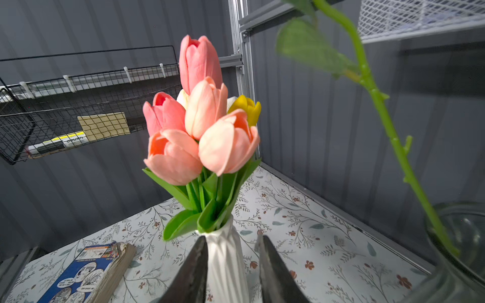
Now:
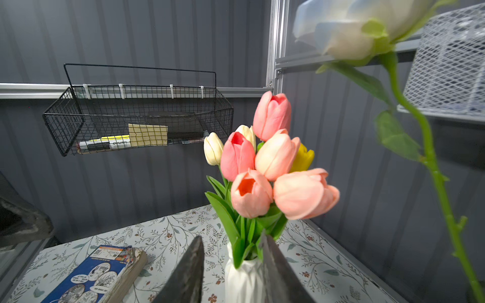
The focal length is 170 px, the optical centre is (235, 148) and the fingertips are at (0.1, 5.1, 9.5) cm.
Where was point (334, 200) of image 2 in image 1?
[251, 141]
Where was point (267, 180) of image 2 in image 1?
[192, 139]
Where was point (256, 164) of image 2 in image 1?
[185, 125]
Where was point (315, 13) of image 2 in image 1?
out of view
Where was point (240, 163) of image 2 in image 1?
[165, 127]
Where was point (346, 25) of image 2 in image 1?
out of view
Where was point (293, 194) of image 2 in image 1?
[210, 145]
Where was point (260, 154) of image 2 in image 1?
[186, 112]
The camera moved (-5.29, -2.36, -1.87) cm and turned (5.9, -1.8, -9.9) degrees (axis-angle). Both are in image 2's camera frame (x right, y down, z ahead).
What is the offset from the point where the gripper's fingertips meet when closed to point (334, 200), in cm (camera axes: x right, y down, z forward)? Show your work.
Match in image 1: (251, 141)
Lens distortion: small
Corrected for the turn = (251, 141) rotated by (-5.9, 1.8, 9.9) degrees = (256, 162)
Shift in x = 256 − 334 = -78 px
Pixels from centre = 256 − 235 = 21 px
Depth = (focal length × move right − pixels from centre × move ahead) / shift = (170 × (-5.29) − 21 × (-1.87)) / (-78) = (-899.3 − (-39.27)) / (-78) = -860.03 / (-78) = 11.0 cm
Right of the camera ≈ 6.4 cm
Down from the camera ≈ 3.1 cm
Offset = (right, down, depth) − fingertips = (6.4, 3.1, 11.0) − (0.1, 5.1, 9.5) = (6.3, -2.0, 1.5) cm
Would closing now pinch that exact spot? no
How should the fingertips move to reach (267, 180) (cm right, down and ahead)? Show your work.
Match in image 1: (192, 139)
Lens distortion: small
Corrected for the turn = (192, 139) rotated by (-5.9, 1.8, 9.9) degrees = (198, 150)
Shift in x = 198 − 267 = -69 px
Pixels from centre = 198 − 235 = -37 px
Depth = (focal length × move right − pixels from centre × move ahead) / shift = (170 × (-5.29) − (-37) × (-1.87)) / (-69) = (-899.3 − 69.19) / (-69) = -968.49 / (-69) = 14.0 cm
Right of the camera = (x − centre x) × depth / focal length = (267 − 235) × 14.0 / 170 = 2.6 cm
Down from the camera = (y − centre y) × depth / focal length = (180 − 148) × 14.0 / 170 = 2.6 cm
Offset = (right, down, depth) − fingertips = (2.6, 2.6, 14.0) − (0.1, 5.1, 9.5) = (2.5, -2.5, 4.5) cm
Would closing now pinch that exact spot? no
